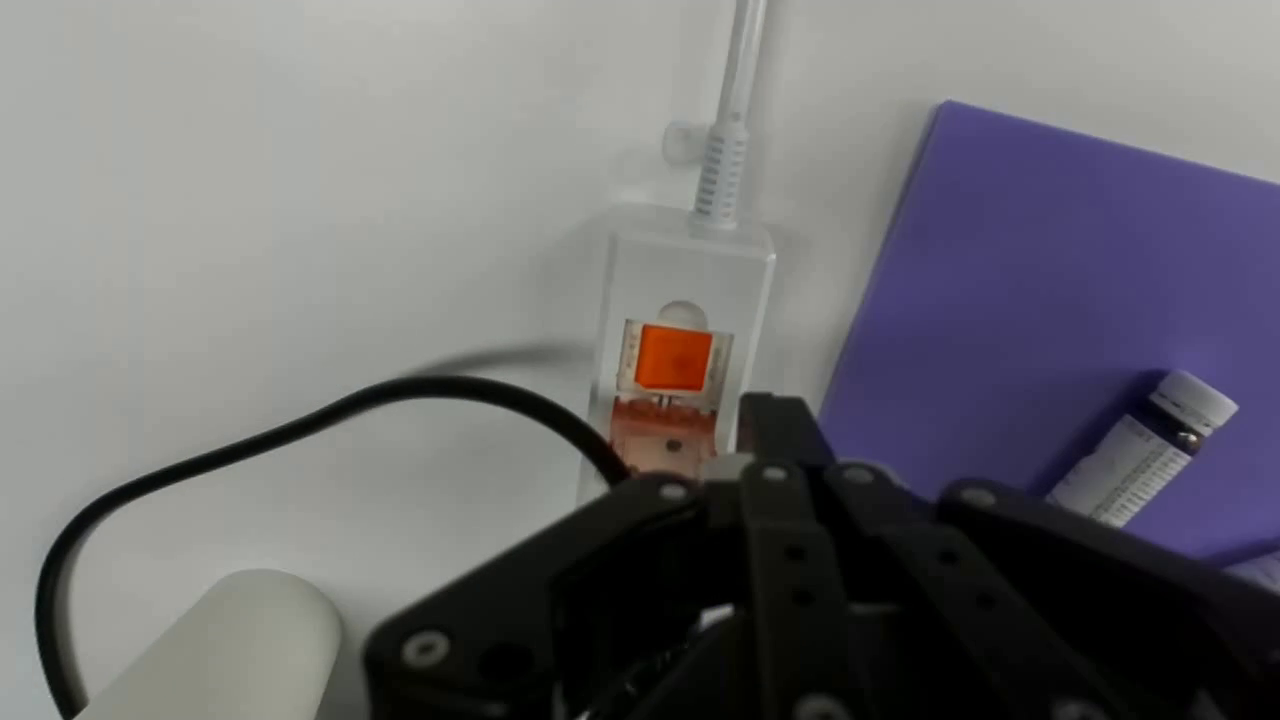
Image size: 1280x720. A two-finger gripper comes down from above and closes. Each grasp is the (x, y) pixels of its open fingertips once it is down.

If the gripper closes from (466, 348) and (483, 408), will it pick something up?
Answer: Yes

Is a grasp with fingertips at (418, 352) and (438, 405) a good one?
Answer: Yes

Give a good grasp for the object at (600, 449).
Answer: [[460, 338], [481, 417]]

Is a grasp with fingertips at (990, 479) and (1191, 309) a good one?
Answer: No

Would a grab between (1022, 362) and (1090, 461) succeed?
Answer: No

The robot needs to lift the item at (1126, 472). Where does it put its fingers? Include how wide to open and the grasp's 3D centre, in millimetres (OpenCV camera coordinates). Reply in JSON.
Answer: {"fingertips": [[1047, 523], [1245, 359]], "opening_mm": 87, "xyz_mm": [182, 30, 270]}

